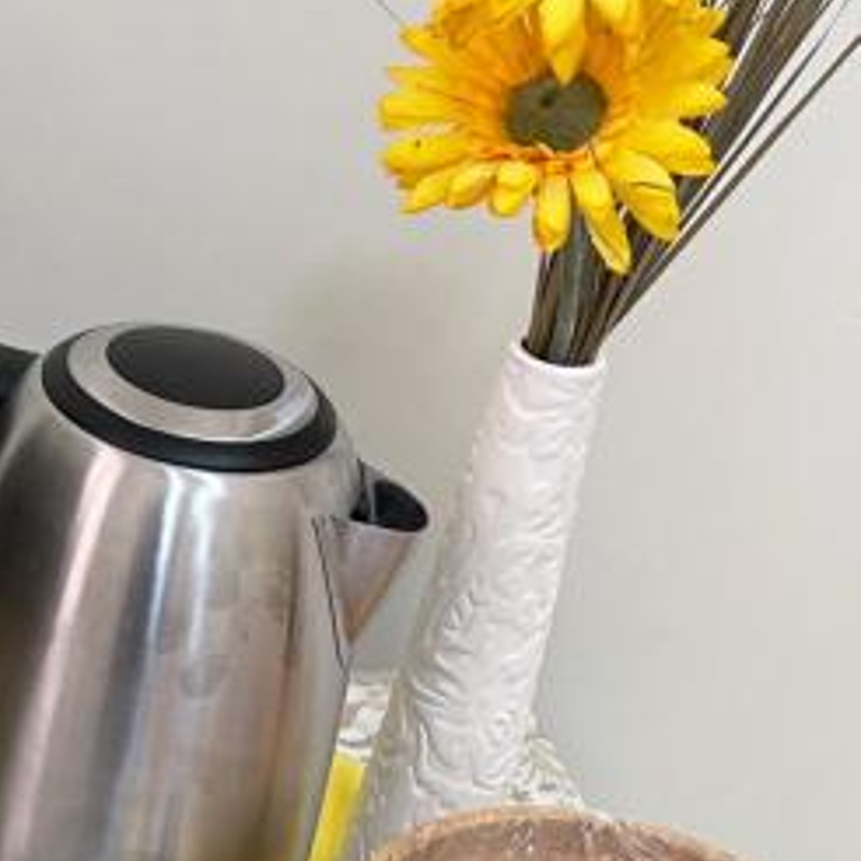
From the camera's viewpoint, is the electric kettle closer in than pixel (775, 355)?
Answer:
Yes
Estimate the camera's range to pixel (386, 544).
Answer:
95.4 centimeters
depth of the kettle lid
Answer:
91.8 centimeters
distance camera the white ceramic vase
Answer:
101.0 centimeters
